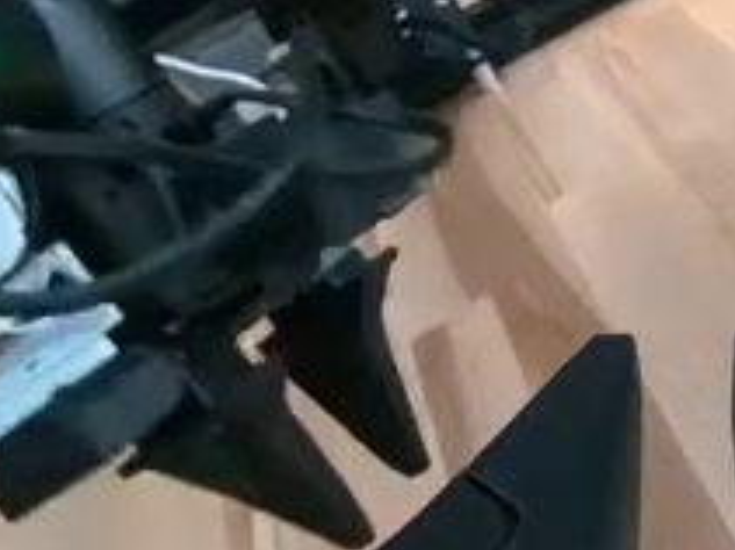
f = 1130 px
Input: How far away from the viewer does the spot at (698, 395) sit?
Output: 42.8 cm.
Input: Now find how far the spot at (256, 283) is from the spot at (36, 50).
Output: 9.2 cm.
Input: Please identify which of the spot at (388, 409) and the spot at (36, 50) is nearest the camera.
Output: The spot at (36, 50).
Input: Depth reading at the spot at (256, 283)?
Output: 36.0 cm.
